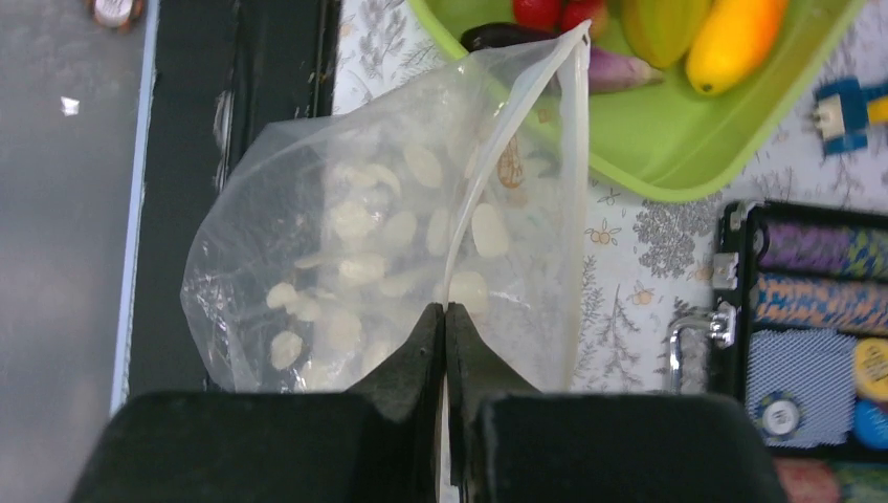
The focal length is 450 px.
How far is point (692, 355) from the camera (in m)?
0.380
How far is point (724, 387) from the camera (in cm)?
35.0
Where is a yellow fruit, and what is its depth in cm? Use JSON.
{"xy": [735, 39], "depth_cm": 33.2}
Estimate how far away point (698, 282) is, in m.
0.383
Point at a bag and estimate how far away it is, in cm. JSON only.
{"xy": [402, 204], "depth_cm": 35.1}
